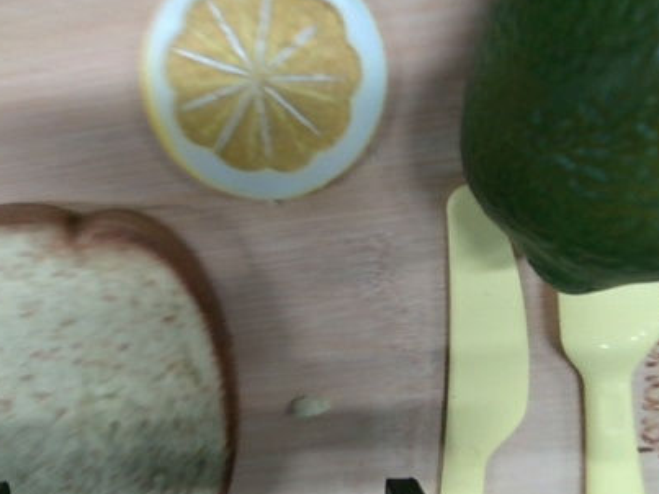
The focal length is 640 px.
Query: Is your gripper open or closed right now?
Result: It looks open, with dark tips just visible far apart at the bottom edge.
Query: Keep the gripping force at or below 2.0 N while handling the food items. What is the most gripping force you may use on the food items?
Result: 2.0 N
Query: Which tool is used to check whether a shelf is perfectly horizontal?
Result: A spirit level
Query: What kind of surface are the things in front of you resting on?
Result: A light wood-grain surface
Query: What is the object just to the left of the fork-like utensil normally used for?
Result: It is a knife, normally used for cutting or spreading food.
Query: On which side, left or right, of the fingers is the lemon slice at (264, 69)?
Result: Right.
